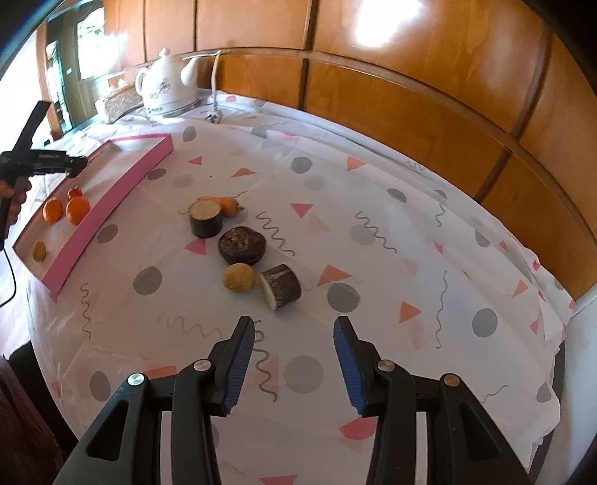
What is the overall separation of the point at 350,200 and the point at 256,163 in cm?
14.7

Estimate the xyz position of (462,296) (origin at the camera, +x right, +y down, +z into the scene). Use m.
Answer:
(0.180, 0.038, 0.194)

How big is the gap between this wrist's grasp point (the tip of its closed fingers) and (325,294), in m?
0.084

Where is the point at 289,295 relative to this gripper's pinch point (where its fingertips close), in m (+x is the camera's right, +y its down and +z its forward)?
(-0.004, -0.008, 0.053)

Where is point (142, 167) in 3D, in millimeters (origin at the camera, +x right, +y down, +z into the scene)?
(-222, -137, 264)

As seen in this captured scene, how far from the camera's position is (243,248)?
0.200m

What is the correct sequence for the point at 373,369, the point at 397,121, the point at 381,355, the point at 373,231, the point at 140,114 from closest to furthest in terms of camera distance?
the point at 373,369, the point at 381,355, the point at 373,231, the point at 397,121, the point at 140,114

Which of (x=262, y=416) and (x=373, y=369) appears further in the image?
(x=262, y=416)

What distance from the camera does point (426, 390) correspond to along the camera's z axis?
0.064 metres

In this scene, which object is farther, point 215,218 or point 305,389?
point 215,218

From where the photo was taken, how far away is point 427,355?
0.580 feet

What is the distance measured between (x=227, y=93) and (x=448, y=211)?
0.568m

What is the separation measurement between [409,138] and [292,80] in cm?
26.0

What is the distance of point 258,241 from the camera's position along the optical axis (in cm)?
20.9

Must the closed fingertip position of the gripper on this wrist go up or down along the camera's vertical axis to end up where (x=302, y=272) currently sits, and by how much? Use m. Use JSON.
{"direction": "up", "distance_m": 0.025}

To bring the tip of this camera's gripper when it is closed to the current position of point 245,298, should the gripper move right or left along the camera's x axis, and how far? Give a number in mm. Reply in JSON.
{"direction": "left", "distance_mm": 44}

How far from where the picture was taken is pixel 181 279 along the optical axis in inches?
7.81

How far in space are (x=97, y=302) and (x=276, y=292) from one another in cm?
18.4

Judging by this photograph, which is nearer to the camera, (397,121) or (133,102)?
(397,121)

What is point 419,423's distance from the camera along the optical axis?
0.139 meters

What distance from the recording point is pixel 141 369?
142mm

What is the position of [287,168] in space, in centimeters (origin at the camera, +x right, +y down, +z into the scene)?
(-0.8, -13.2, 31.1)

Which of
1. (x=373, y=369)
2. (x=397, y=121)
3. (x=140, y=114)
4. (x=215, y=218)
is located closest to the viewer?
(x=373, y=369)

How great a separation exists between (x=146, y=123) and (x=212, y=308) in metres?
0.531

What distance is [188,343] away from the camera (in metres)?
0.165

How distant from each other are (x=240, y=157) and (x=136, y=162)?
15.9 cm

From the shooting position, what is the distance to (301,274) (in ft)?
0.719
